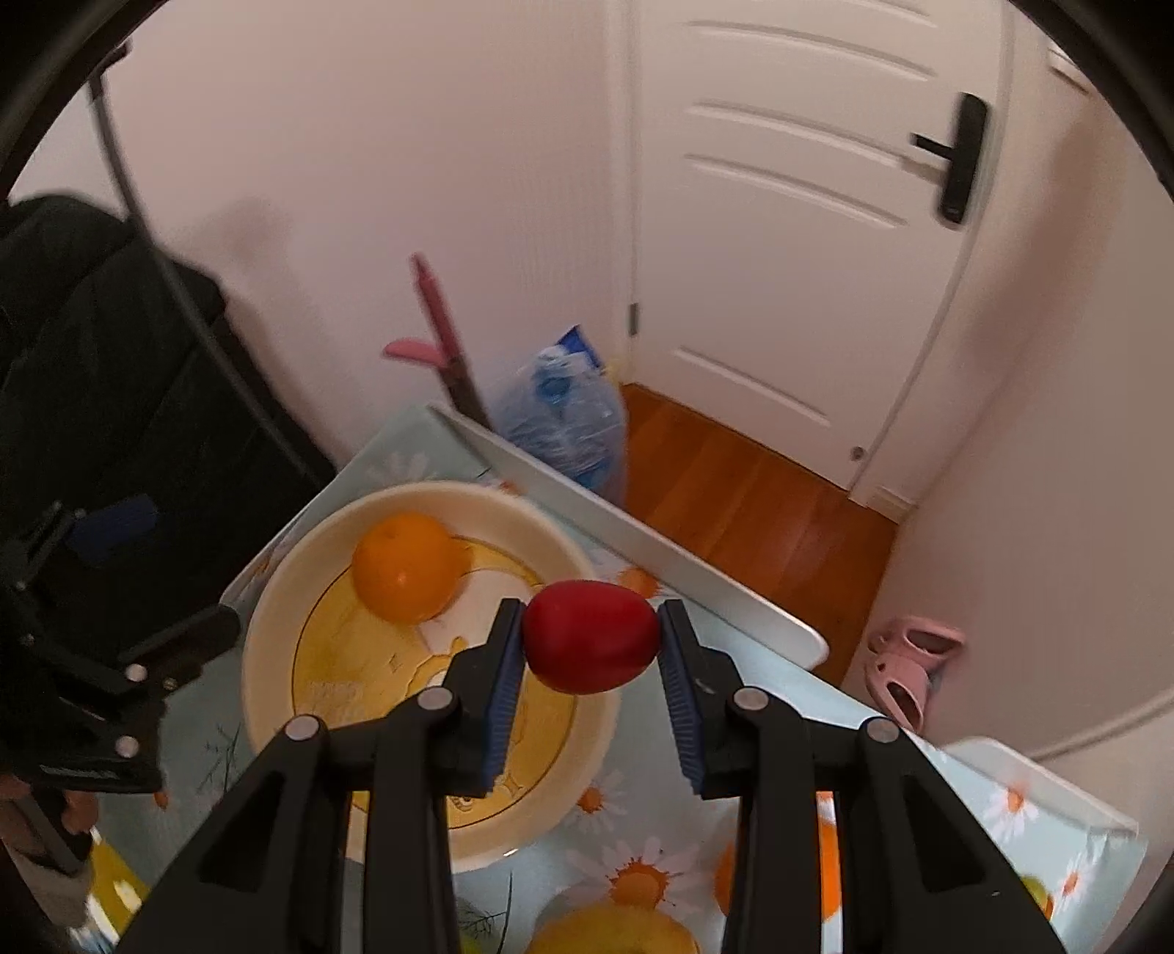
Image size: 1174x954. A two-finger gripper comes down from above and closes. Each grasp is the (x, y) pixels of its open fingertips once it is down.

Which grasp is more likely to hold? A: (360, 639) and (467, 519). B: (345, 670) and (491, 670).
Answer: A

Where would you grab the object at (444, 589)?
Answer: [[362, 630], [469, 531]]

